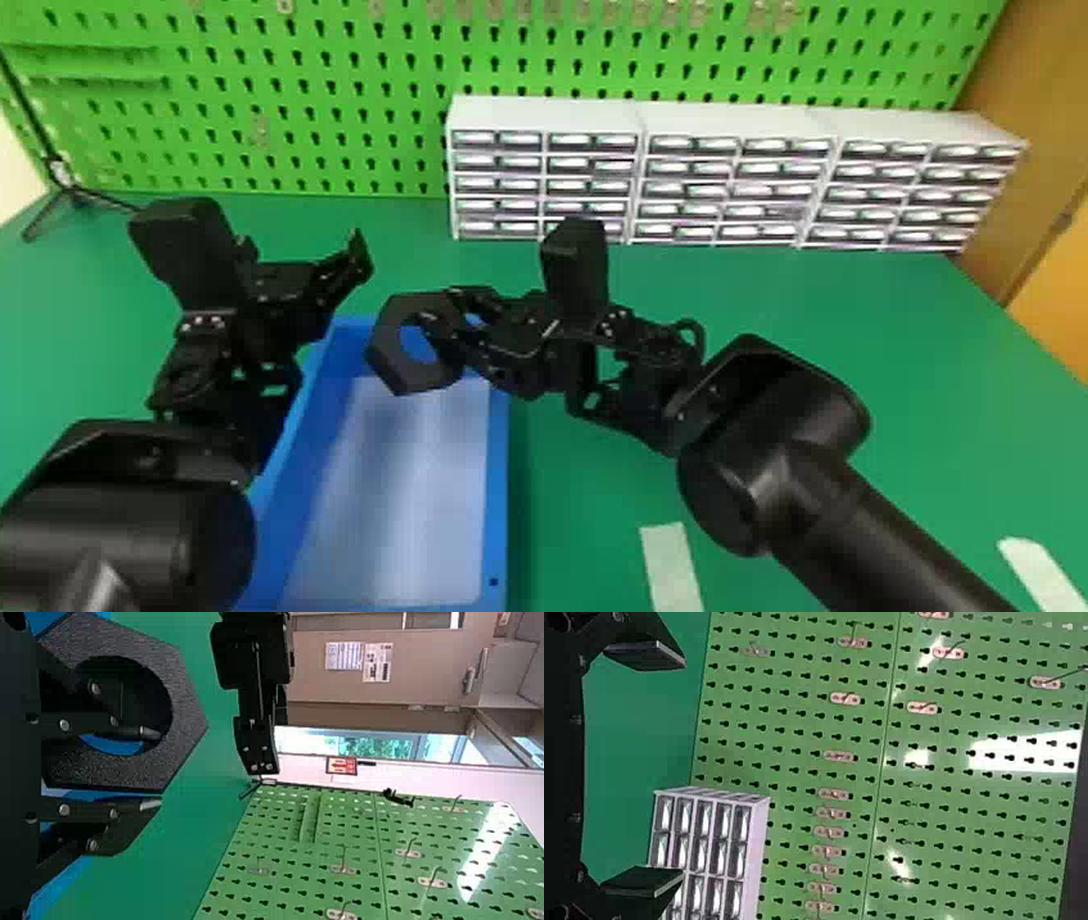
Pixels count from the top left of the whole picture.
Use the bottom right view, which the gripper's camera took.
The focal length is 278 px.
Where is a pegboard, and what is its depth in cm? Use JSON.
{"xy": [1025, 749], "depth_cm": 70.8}
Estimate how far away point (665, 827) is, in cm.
58.0
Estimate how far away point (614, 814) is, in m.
0.486
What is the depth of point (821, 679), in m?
0.753
